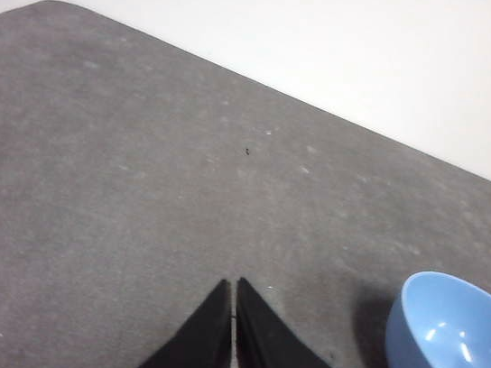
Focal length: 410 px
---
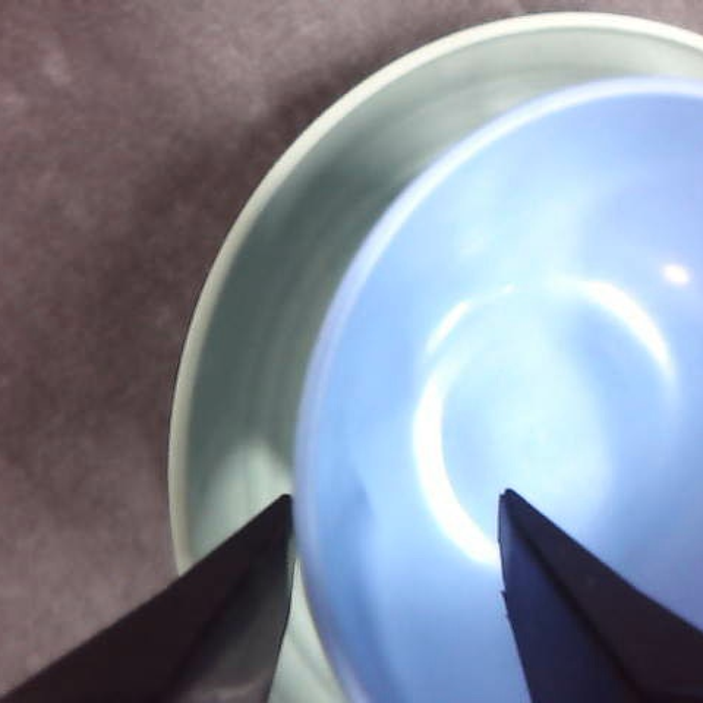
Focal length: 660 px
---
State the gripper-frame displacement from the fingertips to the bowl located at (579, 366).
Right 4.4 centimetres, up 0.9 centimetres, forward 5.0 centimetres
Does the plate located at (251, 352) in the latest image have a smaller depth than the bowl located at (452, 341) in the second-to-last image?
Yes
